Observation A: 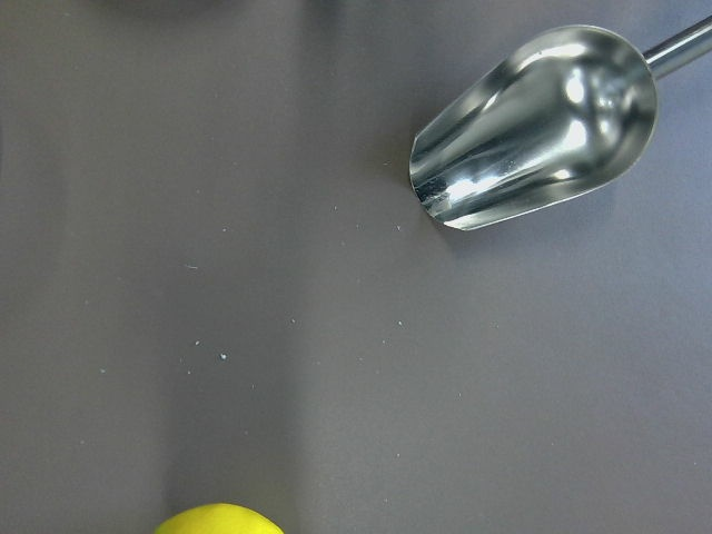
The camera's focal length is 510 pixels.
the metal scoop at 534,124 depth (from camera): 0.316 metres
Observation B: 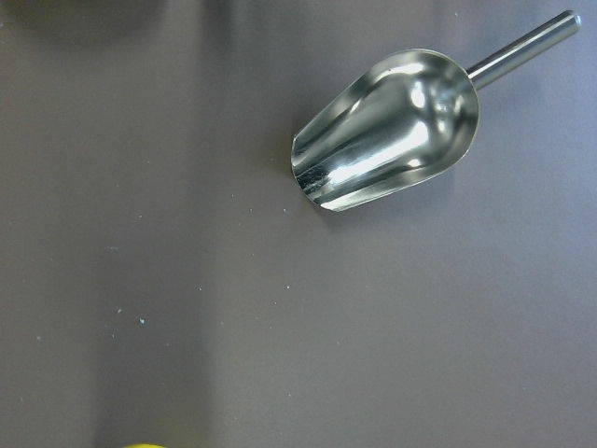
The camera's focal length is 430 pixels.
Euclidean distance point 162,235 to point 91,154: 0.085 metres
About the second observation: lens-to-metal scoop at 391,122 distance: 0.335 metres
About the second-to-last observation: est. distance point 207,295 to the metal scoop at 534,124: 0.234 metres
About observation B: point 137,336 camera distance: 0.340 metres
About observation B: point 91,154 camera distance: 0.343 metres
